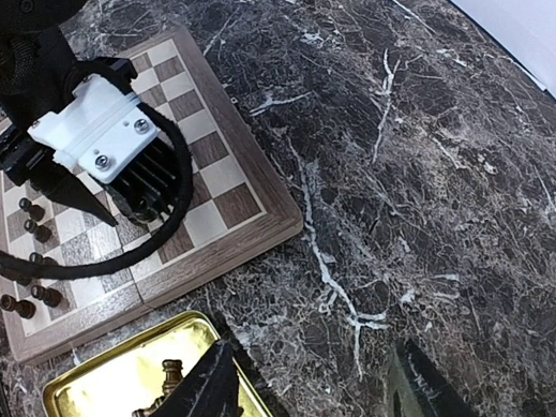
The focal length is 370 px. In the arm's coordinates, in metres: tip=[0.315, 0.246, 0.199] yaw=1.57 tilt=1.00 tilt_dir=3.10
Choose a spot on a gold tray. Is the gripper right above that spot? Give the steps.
Gold tray: pixel (120, 381)
Spot straight below the gripper: (299, 367)
Gap right in the picture ≈ -0.144 m
Gap up in the picture ≈ -0.026 m
Picture right, in the arm's axes = (cos(yaw), sin(yaw)) = (cos(1.57), sin(1.57)) = (0.001, 1.000)
Picture up, in the arm's axes = (-sin(yaw), cos(yaw)) = (-1.000, 0.001)
Move = gap right * picture right + gap up * picture up = -0.144 * (0.001, 1.000) + (-0.026) * (-1.000, 0.001) = (0.026, -0.144) m
New position = tip + move = (0.315, 0.246) + (0.026, -0.144) = (0.341, 0.102) m
Distance to move = sqrt(0.026^2 + (-0.144)^2) = 0.146 m
Lined up (within 0.02 m)? 0.146 >= 0.02, so no
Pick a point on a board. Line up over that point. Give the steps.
Board: pixel (243, 212)
Spot straight below the gripper: (299, 367)
Gap right in the picture ≈ -0.045 m
Gap up in the picture ≈ 0.116 m
Picture right, in the arm's axes = (cos(yaw), sin(yaw)) = (cos(1.57), sin(1.57)) = (0.001, 1.000)
Picture up, in the arm's axes = (-sin(yaw), cos(yaw)) = (-1.000, 0.001)
Move = gap right * picture right + gap up * picture up = -0.045 * (0.001, 1.000) + 0.116 * (-1.000, 0.001) = (-0.116, -0.045) m
New position = tip + move = (0.315, 0.246) + (-0.116, -0.045) = (0.199, 0.201) m
Distance to move = sqrt((-0.116)^2 + (-0.045)^2) = 0.124 m
Lined up before moving (within 0.02 m)? 0.124 >= 0.02, so no
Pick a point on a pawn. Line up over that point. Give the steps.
Pawn: pixel (23, 308)
Spot straight below the gripper: (299, 367)
Gap right in the picture ≈ -0.230 m
Gap up in the picture ≈ 0.015 m
Picture right, in the arm's axes = (cos(yaw), sin(yaw)) = (cos(1.57), sin(1.57)) = (0.001, 1.000)
Picture up, in the arm's axes = (-sin(yaw), cos(yaw)) = (-1.000, 0.001)
Move = gap right * picture right + gap up * picture up = -0.230 * (0.001, 1.000) + 0.015 * (-1.000, 0.001) = (-0.015, -0.230) m
New position = tip + move = (0.315, 0.246) + (-0.015, -0.230) = (0.300, 0.016) m
Distance to move = sqrt((-0.015)^2 + (-0.230)^2) = 0.230 m
Lined up before moving (within 0.02 m)? 0.230 >= 0.02, so no
